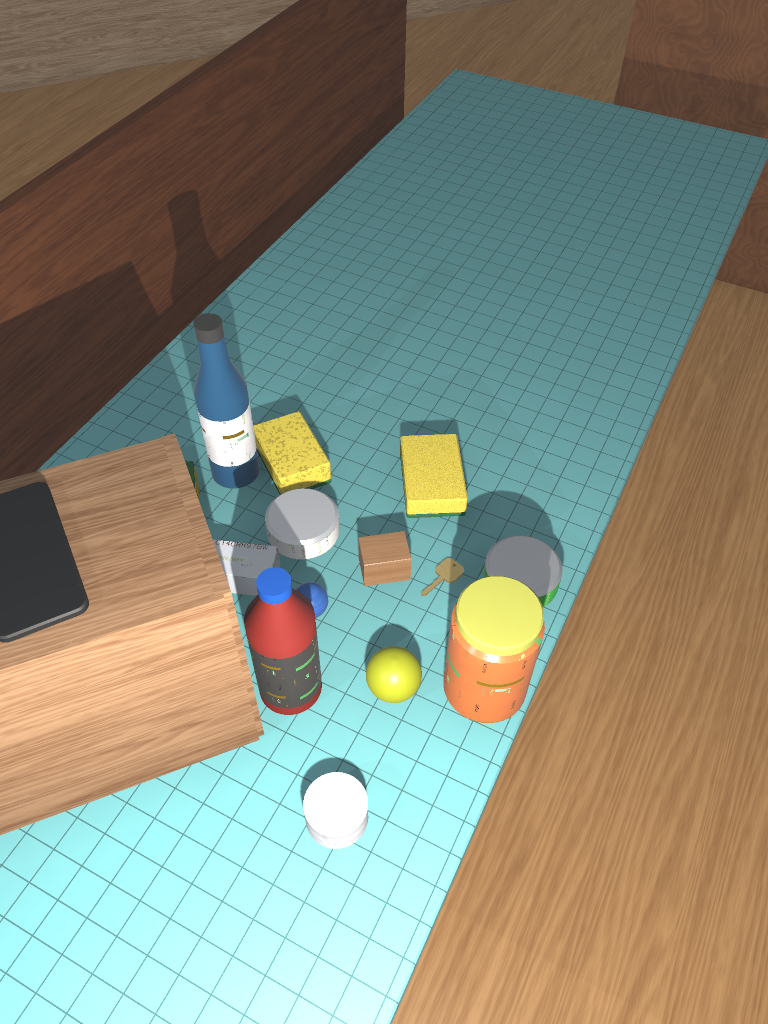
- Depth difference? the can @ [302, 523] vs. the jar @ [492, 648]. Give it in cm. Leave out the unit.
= 23
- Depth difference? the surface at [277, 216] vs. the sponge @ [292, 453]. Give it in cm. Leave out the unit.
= 57
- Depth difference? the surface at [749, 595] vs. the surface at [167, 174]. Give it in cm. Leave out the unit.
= 55
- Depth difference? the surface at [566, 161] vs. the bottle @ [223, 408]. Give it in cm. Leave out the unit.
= 62
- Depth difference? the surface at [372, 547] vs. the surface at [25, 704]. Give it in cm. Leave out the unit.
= 29
